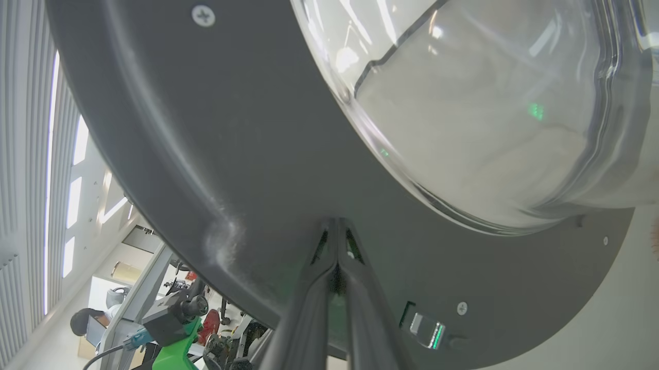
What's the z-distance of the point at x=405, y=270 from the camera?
11.1 cm or so.

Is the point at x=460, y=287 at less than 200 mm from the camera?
yes

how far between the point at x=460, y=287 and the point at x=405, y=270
3.5 cm or so.

